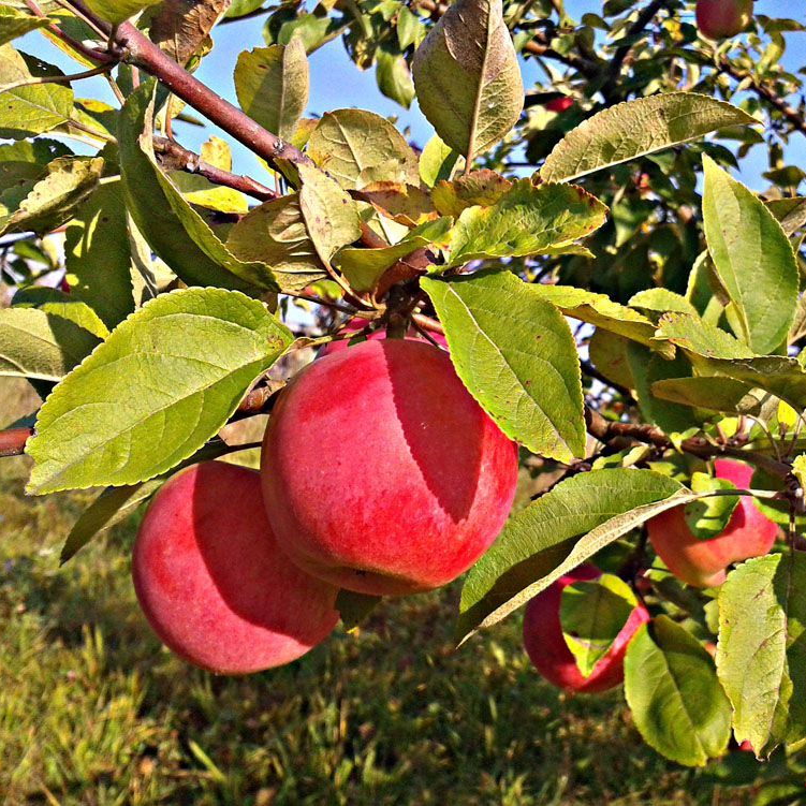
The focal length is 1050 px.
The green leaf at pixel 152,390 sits 0.277 m from the camera.
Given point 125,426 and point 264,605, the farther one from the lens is point 264,605.
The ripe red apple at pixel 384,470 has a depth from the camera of 0.305 m.
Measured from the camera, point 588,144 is 0.332 m away.
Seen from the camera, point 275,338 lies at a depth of 0.292 m.
